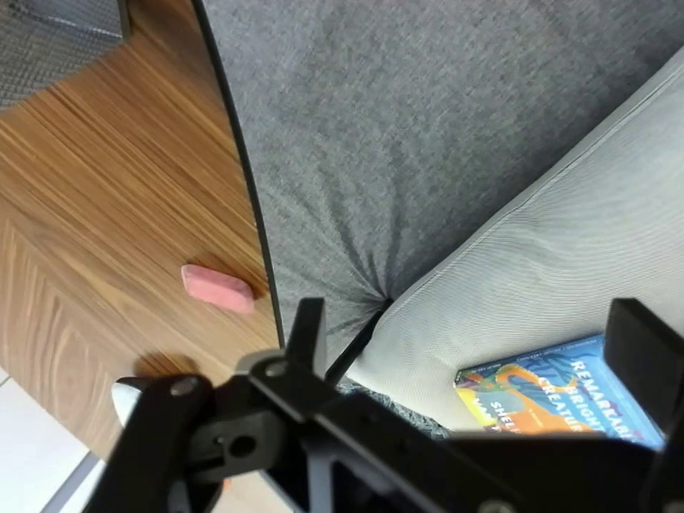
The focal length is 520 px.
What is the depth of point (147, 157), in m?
0.306
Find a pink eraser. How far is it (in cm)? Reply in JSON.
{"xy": [216, 288], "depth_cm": 34.1}
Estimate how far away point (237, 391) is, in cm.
11.5
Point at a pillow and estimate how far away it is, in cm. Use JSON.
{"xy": [551, 285], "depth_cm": 63.4}
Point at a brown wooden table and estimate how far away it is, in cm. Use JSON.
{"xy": [88, 206], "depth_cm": 34.9}
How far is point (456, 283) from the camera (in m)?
0.728
